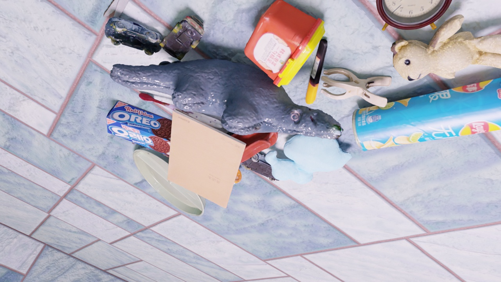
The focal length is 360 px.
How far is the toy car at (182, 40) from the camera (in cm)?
55.8
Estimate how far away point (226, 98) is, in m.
0.505
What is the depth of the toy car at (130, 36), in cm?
58.1
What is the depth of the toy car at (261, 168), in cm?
77.3
